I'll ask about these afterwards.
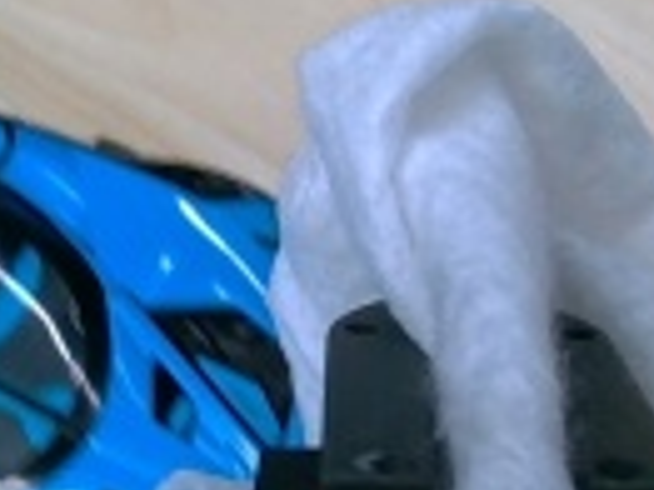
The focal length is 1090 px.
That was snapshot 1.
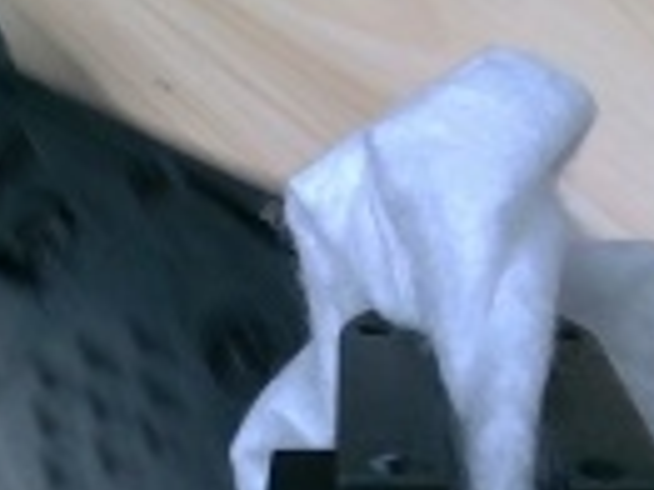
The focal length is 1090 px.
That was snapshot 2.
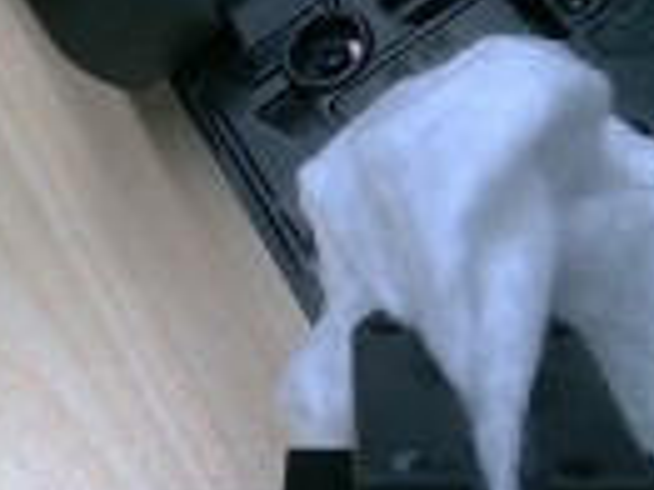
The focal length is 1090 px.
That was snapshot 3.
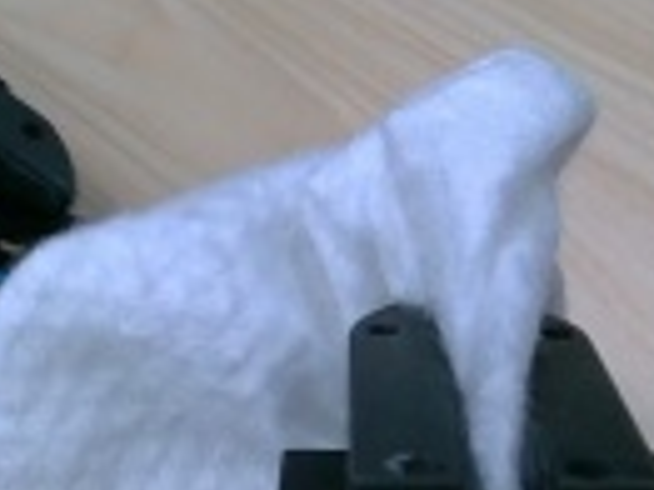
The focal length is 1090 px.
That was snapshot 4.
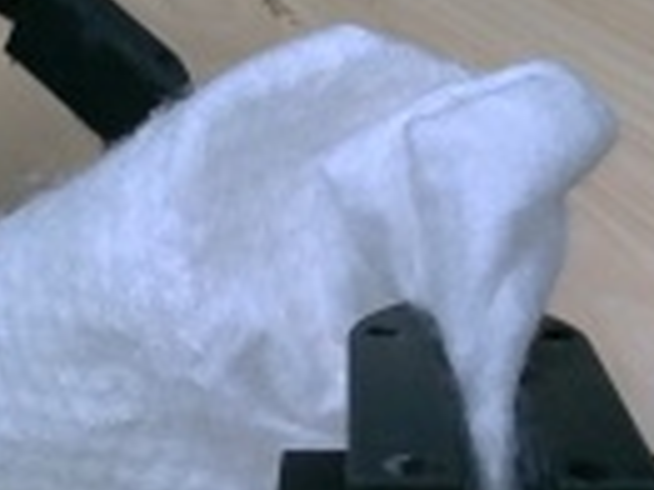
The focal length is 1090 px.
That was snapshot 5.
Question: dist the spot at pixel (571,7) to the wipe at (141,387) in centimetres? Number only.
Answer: 24.0

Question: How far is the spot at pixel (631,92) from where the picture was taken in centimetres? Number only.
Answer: 27.9

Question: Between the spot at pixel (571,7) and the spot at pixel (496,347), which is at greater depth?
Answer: spot at pixel (571,7)

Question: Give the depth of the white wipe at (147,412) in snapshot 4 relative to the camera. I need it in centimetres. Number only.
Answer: 11.1

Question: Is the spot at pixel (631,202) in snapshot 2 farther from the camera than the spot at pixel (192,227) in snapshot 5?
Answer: Yes

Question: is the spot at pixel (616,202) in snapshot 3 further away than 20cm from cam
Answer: No

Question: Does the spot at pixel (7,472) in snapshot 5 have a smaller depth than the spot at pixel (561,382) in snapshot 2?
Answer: No

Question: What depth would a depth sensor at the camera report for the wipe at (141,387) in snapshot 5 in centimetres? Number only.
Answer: 10.6

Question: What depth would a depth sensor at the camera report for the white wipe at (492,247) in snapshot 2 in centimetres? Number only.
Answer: 9.1

